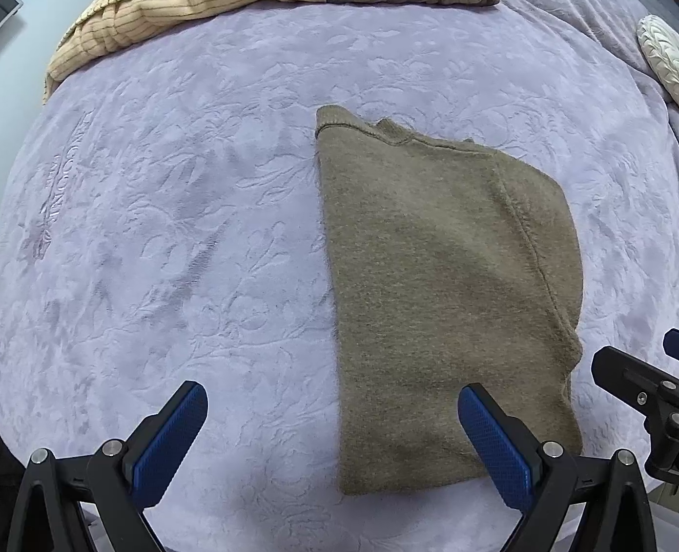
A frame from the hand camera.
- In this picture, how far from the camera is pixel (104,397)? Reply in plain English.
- Its depth is about 217 mm.
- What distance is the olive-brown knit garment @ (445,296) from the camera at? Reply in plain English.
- The olive-brown knit garment @ (445,296) sits about 193 mm away.
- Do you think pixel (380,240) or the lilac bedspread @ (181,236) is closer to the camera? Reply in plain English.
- Pixel (380,240) is the nearer one.
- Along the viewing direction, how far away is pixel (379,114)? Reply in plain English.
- 268 mm or so.
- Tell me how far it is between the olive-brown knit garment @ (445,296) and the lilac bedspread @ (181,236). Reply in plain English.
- Best guess: 228 mm.
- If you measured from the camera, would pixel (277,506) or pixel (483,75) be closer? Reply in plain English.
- Should be pixel (277,506).
